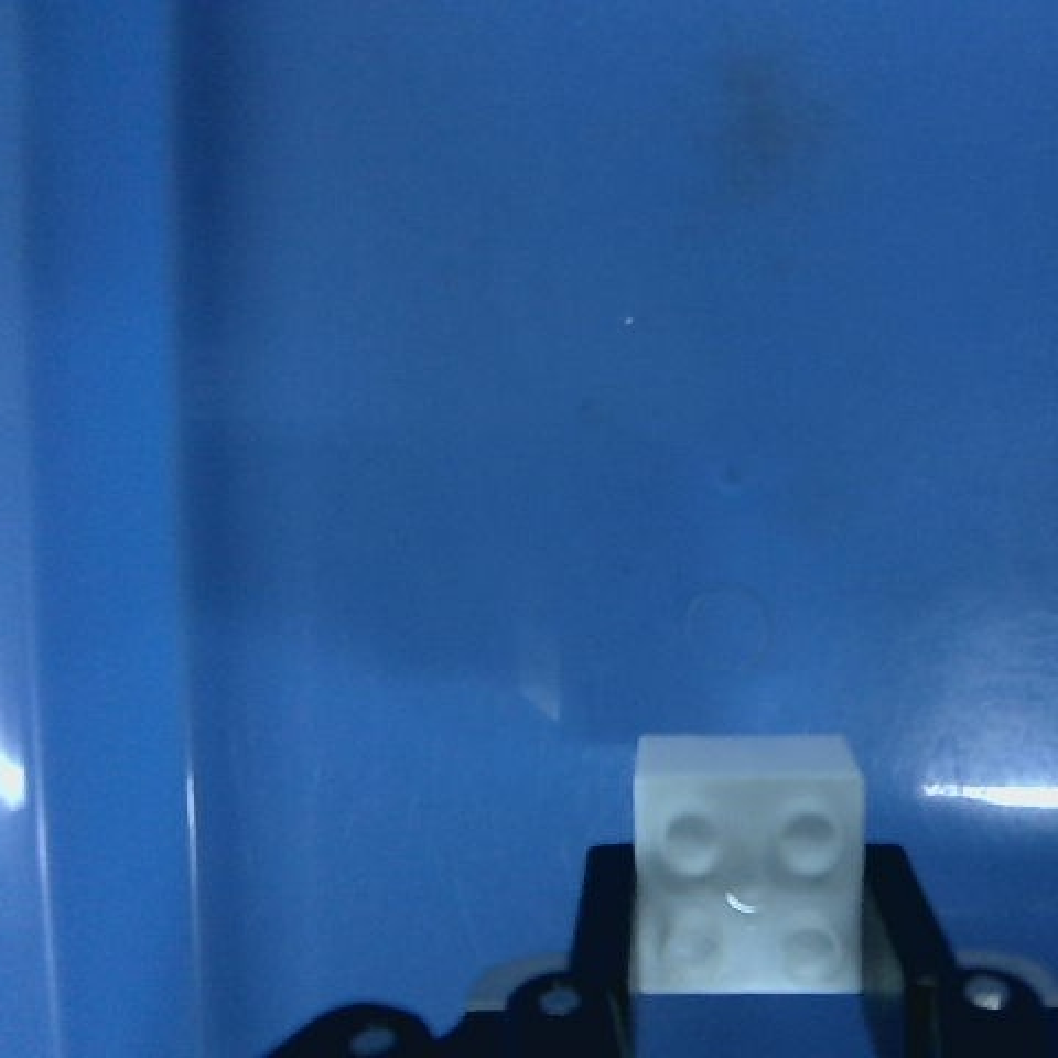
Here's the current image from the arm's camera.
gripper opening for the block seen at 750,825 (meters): 0.032
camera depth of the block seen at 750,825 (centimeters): 14.7
